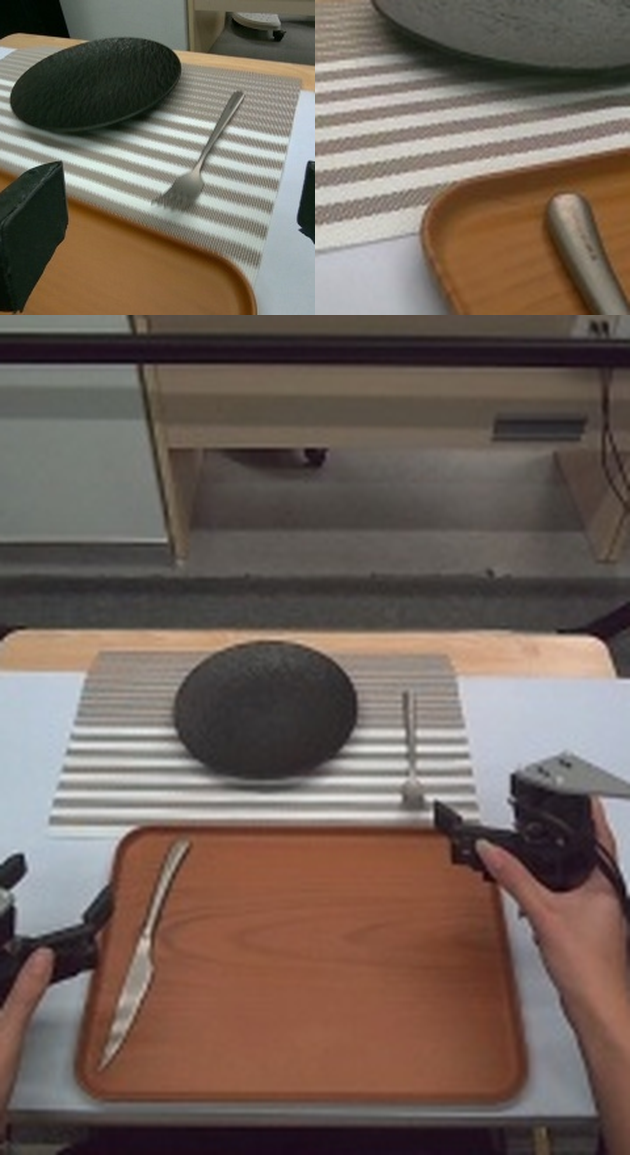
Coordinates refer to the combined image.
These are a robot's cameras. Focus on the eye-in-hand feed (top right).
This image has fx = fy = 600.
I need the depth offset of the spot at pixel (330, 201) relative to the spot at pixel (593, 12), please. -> About -164 mm.
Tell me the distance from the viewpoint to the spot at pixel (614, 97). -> Somewhere near 320 mm.
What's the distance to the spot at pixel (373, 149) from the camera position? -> Approximately 263 mm.
